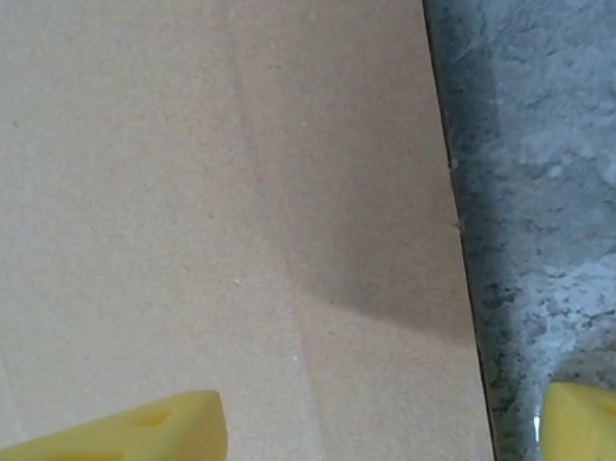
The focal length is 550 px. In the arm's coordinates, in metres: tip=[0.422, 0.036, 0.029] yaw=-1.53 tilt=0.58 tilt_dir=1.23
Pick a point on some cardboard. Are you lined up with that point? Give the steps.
Cardboard: at (191, 178)
Spot straight below the gripper: (422, 371)
Offset right in the image ~ -0.060 m
Offset up in the image ~ 0.034 m
Image right, in the arm's axes = (cos(yaw), sin(yaw)) = (cos(-1.53), sin(-1.53)) = (0.041, -0.999)
Image up, in the arm's axes = (-sin(yaw), cos(yaw)) = (0.999, 0.041)
Move = offset right * image right + offset up * image up = -0.060 * (0.041, -0.999) + 0.034 * (0.999, 0.041) = (0.032, 0.061) m
Target = tip + move = (0.422, 0.036) + (0.032, 0.061) = (0.454, 0.097) m
Distance to move = sqrt(0.032**2 + 0.061**2) = 0.069 m
Lined up (within 0.02 m)? 0.069 >= 0.02, so no
